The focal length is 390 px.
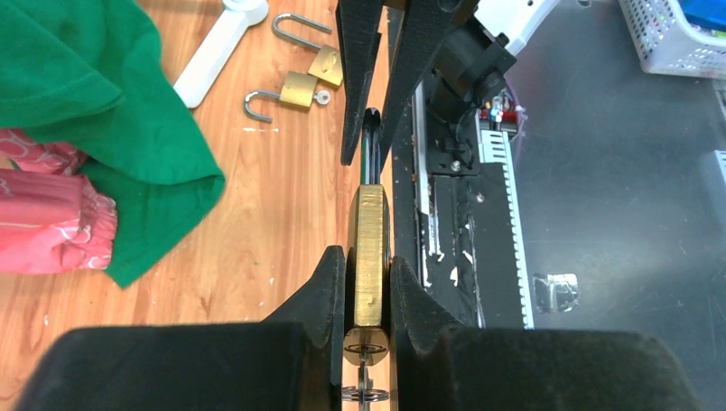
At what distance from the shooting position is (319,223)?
45.6 cm

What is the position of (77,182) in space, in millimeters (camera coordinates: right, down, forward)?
(-258, -21, 358)

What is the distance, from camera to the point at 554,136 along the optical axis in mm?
540

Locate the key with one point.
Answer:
[365,394]

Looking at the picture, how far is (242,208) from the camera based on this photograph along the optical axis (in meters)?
0.451

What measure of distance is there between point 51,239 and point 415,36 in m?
0.358

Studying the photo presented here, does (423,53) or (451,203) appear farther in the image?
(451,203)

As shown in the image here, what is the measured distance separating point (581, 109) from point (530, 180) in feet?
0.511

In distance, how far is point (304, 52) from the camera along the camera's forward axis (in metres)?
0.541

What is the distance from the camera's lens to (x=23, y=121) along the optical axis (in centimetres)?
23.9

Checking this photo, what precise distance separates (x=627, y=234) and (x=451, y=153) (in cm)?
25.6

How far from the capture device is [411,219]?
0.477 metres

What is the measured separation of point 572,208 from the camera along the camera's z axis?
0.502 m

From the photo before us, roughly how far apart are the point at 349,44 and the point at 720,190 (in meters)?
0.662

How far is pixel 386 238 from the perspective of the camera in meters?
0.132

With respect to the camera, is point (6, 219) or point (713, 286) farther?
point (713, 286)

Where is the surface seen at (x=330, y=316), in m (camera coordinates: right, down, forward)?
(-0.007, 0.024, 0.086)

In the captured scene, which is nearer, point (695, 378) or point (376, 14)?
point (376, 14)
